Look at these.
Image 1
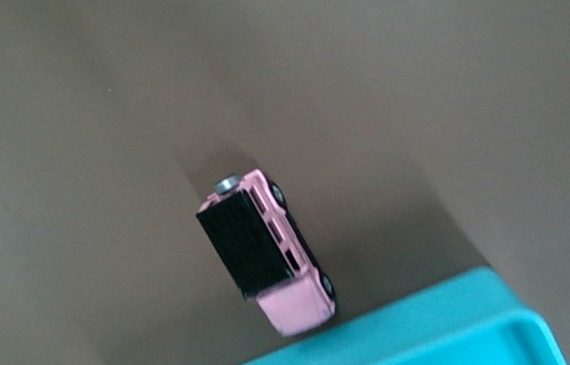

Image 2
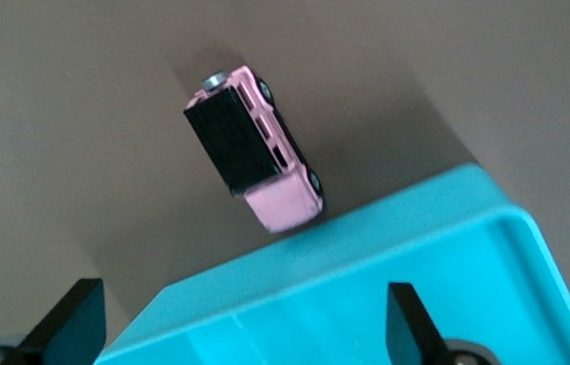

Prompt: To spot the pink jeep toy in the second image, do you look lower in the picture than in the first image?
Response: No.

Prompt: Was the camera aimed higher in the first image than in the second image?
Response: Yes.

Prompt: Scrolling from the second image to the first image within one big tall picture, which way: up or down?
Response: Up.

